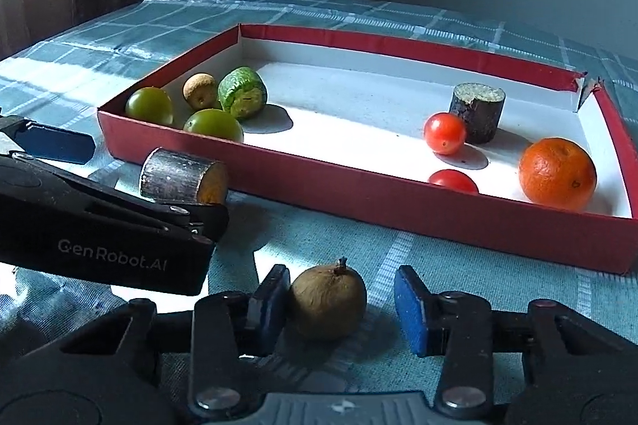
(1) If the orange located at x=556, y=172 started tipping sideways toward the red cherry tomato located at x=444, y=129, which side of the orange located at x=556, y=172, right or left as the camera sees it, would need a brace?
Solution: Left
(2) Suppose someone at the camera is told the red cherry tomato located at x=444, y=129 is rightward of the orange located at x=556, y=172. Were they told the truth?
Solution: No
